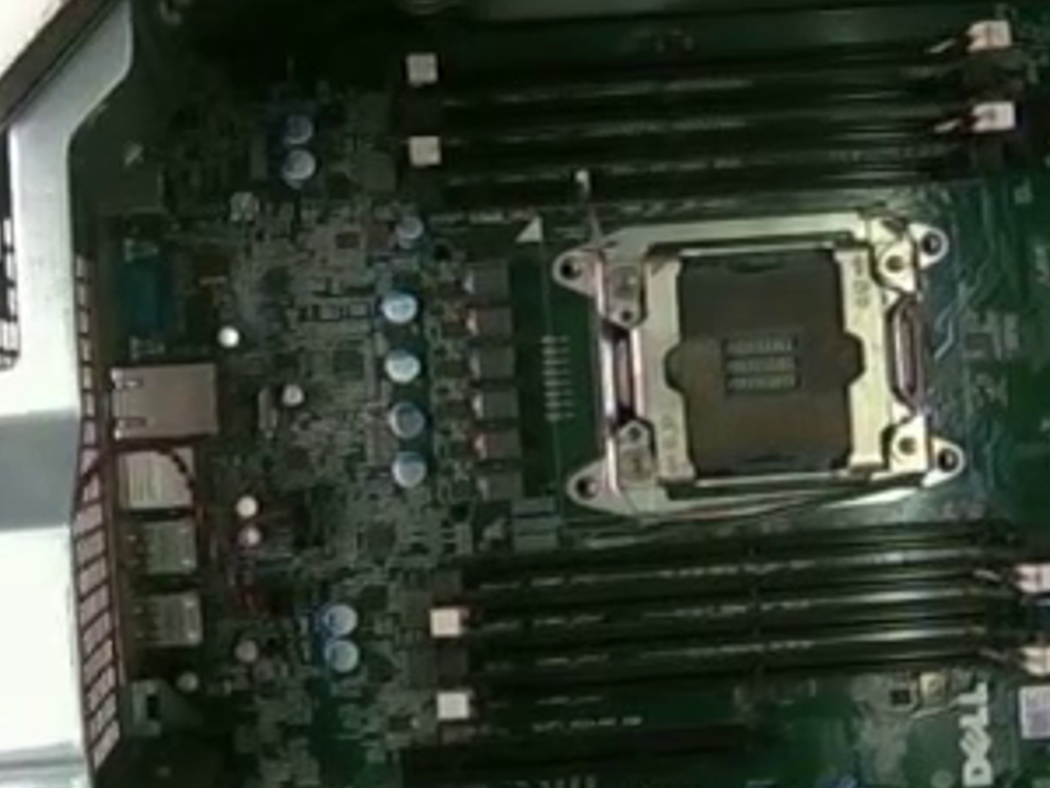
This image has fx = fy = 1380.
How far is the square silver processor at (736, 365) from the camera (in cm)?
35.5
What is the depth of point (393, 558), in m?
0.353
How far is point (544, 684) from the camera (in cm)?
35.1
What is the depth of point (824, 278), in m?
0.352
